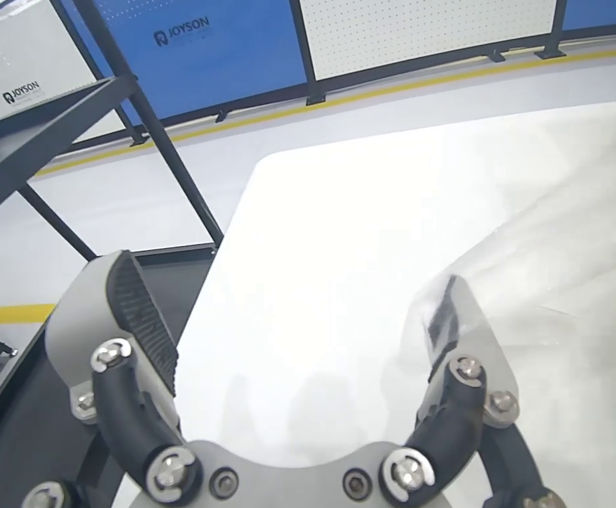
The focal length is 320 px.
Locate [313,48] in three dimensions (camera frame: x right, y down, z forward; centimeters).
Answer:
(3.6, -130.2, 199.8)

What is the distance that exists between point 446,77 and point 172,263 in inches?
82.62

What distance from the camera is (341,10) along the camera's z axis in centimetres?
184.8

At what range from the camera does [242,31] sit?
1.934m

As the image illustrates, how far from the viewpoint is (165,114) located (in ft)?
7.589

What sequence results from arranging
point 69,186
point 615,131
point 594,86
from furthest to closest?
point 69,186
point 594,86
point 615,131

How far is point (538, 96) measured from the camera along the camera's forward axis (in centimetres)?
161.8

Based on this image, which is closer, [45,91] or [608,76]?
[608,76]

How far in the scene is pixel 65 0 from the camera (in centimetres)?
179.6

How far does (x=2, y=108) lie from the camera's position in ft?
7.456

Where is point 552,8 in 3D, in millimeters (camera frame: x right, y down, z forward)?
(1410, -1419, 1750)

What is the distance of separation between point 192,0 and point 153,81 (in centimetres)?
59.4

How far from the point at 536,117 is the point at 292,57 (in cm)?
203.9

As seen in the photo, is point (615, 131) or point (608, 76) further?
point (608, 76)

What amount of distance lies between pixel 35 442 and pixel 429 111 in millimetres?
2006

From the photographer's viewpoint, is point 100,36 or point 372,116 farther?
point 372,116

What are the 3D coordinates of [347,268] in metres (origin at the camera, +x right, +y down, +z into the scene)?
(0.034, 0.012, 0.277)

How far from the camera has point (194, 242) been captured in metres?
1.358

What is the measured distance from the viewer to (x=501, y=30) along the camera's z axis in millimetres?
1864

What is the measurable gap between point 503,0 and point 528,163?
2.167 m

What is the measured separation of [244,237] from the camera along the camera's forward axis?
339 mm

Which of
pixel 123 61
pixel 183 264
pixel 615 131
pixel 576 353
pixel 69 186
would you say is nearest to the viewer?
pixel 576 353

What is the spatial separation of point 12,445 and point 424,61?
2.510 m
